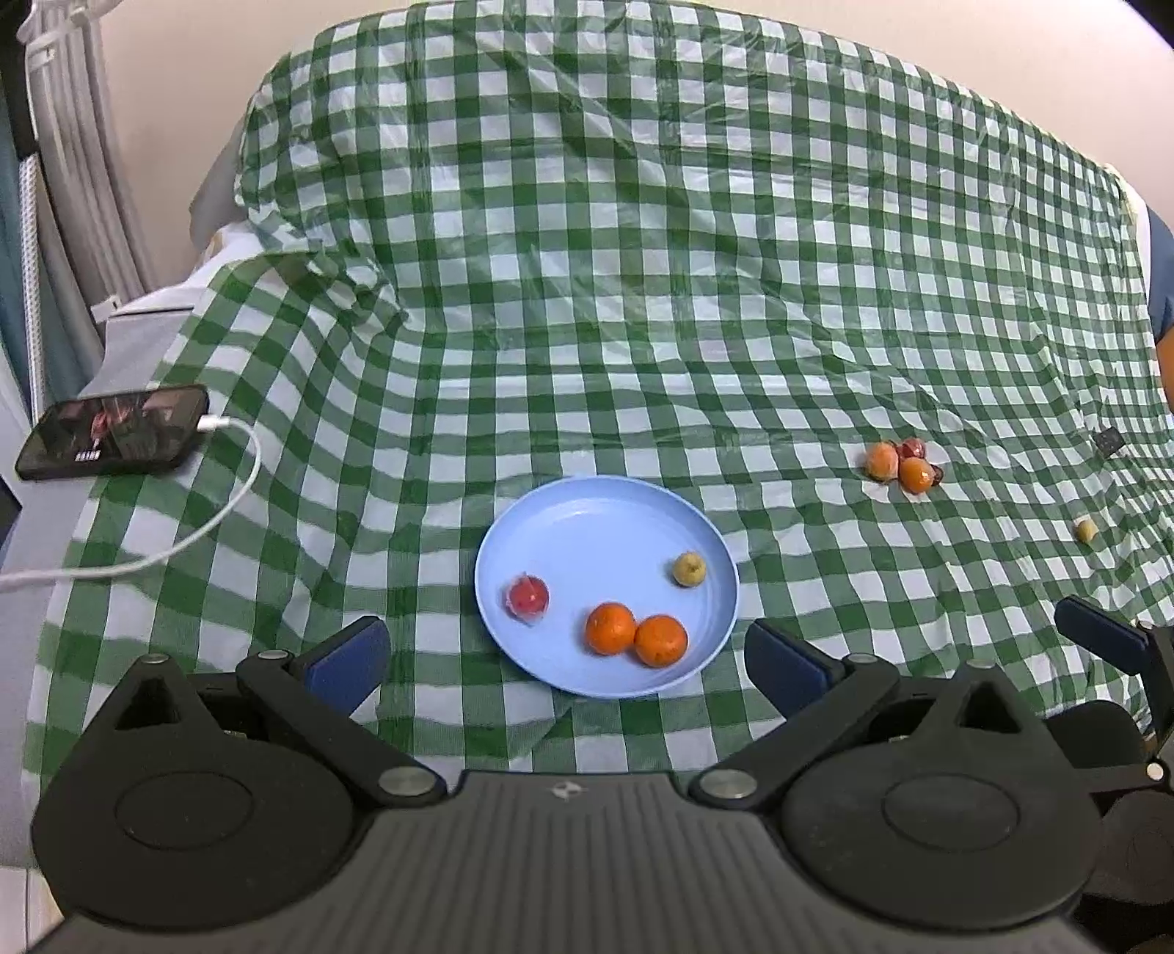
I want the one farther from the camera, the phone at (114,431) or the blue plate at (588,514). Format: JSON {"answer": "blue plate"}
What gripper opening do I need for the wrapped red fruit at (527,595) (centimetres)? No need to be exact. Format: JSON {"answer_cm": 3}
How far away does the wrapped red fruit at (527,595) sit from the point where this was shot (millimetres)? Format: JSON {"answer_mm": 388}
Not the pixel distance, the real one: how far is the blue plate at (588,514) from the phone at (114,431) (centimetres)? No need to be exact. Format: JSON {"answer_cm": 38}
